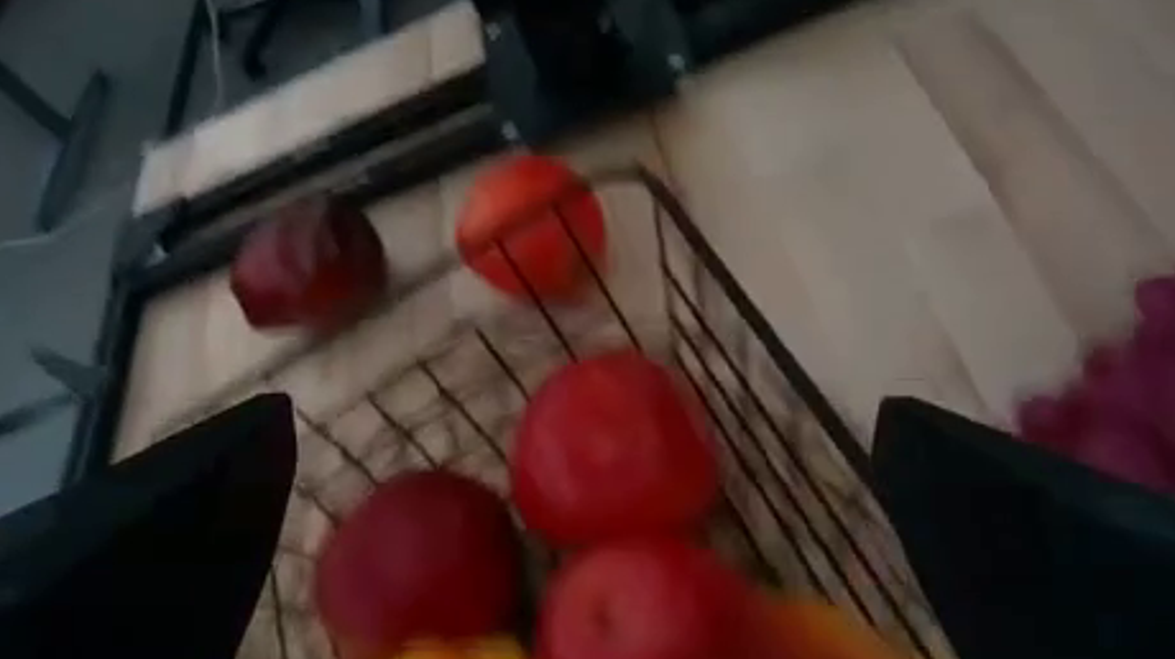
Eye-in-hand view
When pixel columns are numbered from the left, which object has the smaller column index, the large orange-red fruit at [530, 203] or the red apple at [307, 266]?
the red apple
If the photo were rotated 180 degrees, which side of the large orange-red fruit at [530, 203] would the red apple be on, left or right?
right
